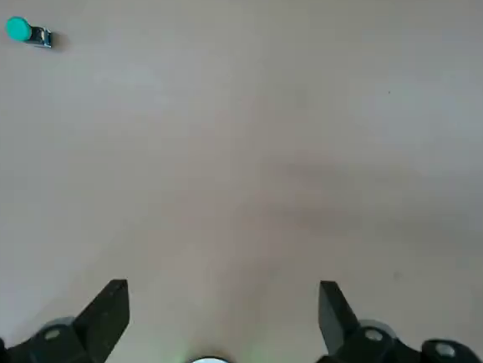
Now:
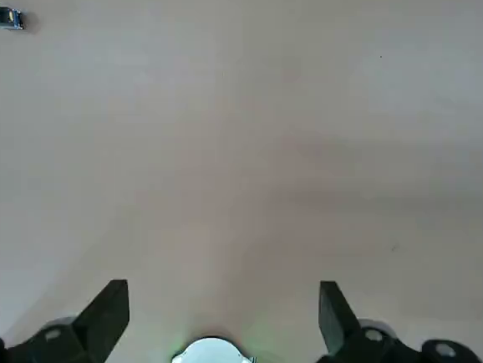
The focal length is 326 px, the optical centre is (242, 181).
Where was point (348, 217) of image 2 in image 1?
[351, 243]
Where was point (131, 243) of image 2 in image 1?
[137, 259]
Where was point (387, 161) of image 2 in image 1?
[391, 191]
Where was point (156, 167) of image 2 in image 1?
[168, 185]
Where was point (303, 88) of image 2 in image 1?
[315, 118]
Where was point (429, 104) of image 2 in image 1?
[432, 140]
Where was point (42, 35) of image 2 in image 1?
[69, 54]
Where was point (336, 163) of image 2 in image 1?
[342, 191]
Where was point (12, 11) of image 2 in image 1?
[43, 30]
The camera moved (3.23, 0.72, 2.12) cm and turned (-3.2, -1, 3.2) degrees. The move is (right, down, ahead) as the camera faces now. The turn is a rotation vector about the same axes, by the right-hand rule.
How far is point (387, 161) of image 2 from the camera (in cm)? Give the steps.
In image 1: (391, 191)
Lens distortion: small
Corrected for the turn = (391, 191) rotated by (3.2, 1, -3.2) degrees = (398, 164)
Shift in x = 398 − 387 = 11 px
Pixels from centre = 398 − 242 = 156 px
Depth = (focal length × move right − pixels from centre × move ahead) / shift = (326 × 3.23 − 156 × 2.12) / 11 = (1052.98 − 330.72) / 11 = 722.26 / 11 = 65.7 cm
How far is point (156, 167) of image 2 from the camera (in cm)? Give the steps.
In image 1: (168, 185)
Lens distortion: small
Corrected for the turn = (168, 185) rotated by (3.2, 1, -3.2) degrees = (174, 171)
Shift in x = 174 − 156 = 18 px
Pixels from centre = 174 − 242 = -68 px
Depth = (focal length × move right − pixels from centre × move ahead) / shift = (326 × 3.23 − (-68) × 2.12) / 18 = (1052.98 − (-144.16)) / 18 = 1197.14 / 18 = 66.5 cm
